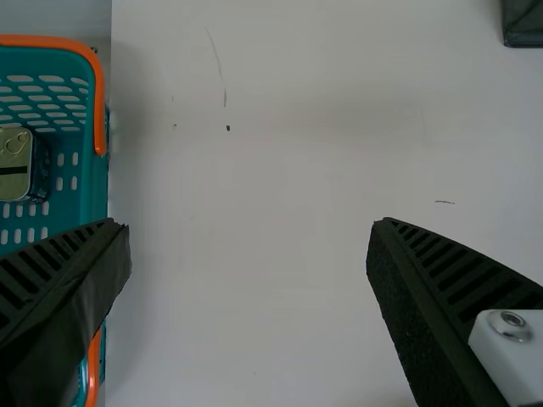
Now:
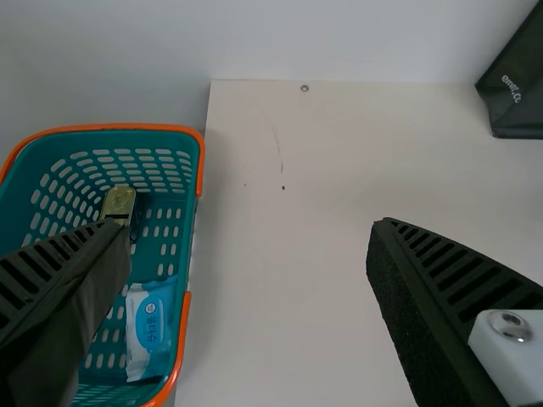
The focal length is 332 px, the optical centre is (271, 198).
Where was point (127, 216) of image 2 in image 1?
[26, 169]
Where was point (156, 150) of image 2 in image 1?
[40, 77]
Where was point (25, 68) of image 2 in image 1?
out of view
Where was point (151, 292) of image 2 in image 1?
hidden
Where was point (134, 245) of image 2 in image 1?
[46, 203]
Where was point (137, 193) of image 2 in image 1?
[37, 135]
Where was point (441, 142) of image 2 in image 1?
[437, 54]
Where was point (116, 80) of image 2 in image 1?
out of view
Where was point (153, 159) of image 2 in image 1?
[42, 90]
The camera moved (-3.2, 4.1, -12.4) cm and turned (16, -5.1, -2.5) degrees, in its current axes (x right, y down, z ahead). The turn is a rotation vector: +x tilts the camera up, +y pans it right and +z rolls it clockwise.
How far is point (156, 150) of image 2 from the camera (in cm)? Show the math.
Match in image 1: (40, 77)
Lens distortion: small
With the camera's turn undone = (40, 77) rotated by (-16, 5.1, 2.5) degrees = (96, 170)
Disparity in x = 96 - 156 = -60 px
Pixels from centre = 96 - 271 = -175 px
Depth = (focal length * move right - pixels from centre * move ahead) / disparity = (332 * (-3.2) - (-175) * (-12.4)) / (-60) = (-1062.4 - 2170) / (-60) = -3232.4 / (-60) = 53.9 cm
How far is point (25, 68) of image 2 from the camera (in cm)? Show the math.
Match in image 1: out of view, so can't triangulate
Depth ≈ 56.9 cm
